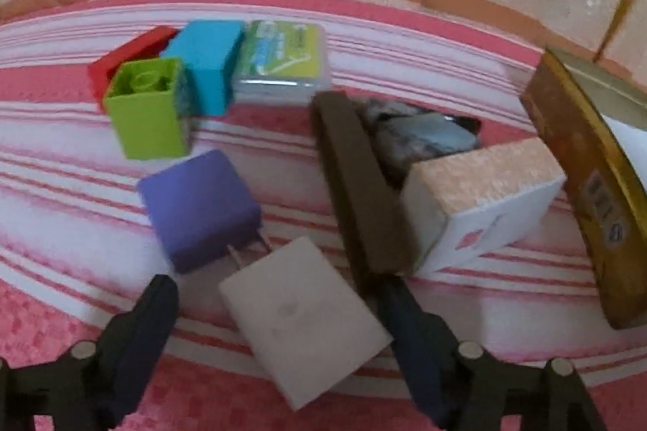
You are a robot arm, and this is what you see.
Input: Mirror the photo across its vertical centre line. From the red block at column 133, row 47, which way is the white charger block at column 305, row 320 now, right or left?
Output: Left.
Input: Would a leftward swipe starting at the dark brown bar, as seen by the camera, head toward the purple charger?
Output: Yes.
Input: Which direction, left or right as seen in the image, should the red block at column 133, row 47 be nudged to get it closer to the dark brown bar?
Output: Right.
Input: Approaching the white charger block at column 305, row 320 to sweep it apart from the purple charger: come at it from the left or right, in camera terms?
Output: Left.
